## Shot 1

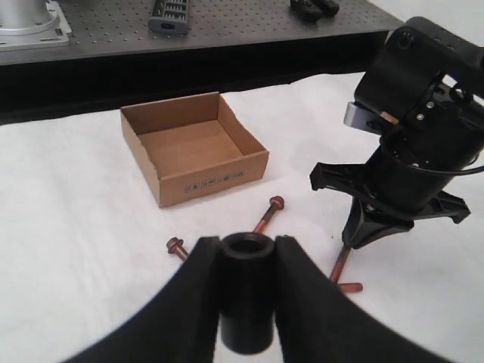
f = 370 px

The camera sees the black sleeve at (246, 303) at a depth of 10 cm.
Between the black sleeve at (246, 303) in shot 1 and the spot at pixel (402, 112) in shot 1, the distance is 24 cm.
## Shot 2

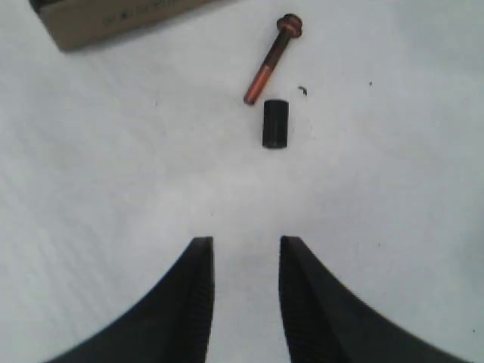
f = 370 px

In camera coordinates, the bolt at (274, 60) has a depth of 26 cm.
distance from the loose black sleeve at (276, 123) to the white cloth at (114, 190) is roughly 11 cm
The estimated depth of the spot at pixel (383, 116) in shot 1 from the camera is 31 cm.
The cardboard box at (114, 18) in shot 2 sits 22 cm from the camera.
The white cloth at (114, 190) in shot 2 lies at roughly 24 cm from the camera.
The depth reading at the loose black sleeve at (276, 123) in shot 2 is 25 cm.
